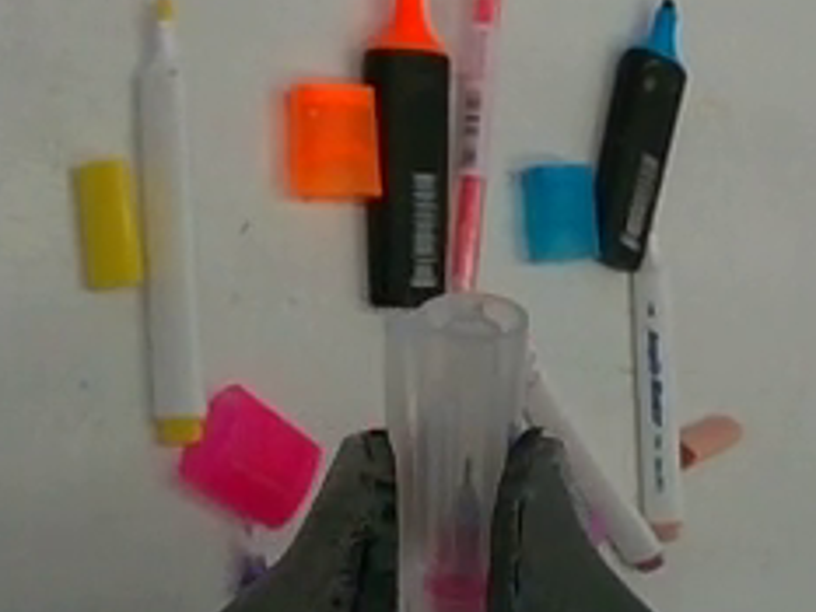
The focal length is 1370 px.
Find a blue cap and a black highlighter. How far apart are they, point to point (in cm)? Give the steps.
Blue cap: at (562, 187), depth ≈ 43.4 cm
Black highlighter: at (649, 82), depth ≈ 46.5 cm
Gap in the image plane ≈ 4.7 cm
Depth gap = 46.5 − 43.4 = 3.1 cm
Distance = √(gap in the image plane² + depth gap²) = √(4.7² + 3.1²) = 5.6 cm
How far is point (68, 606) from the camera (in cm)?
31.8
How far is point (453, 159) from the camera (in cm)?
41.3
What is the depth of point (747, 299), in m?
0.521
